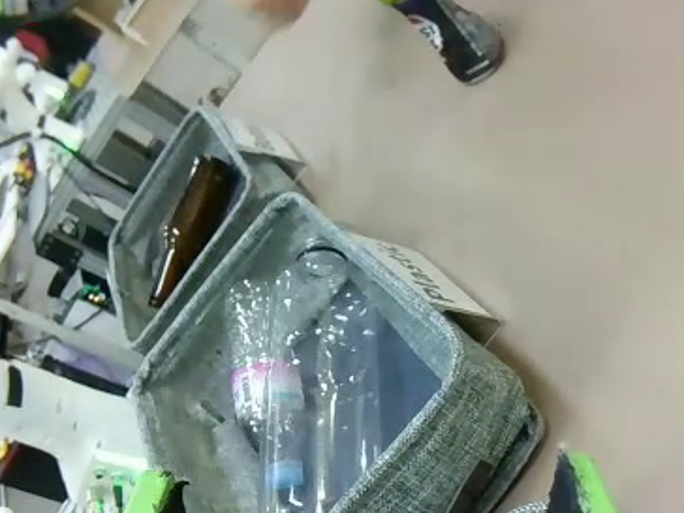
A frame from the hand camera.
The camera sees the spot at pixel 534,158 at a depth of 49.1cm.
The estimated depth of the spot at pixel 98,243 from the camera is 241.7cm.
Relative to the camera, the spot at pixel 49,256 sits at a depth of 235.0cm.
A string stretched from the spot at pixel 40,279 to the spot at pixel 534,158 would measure 237.0cm.
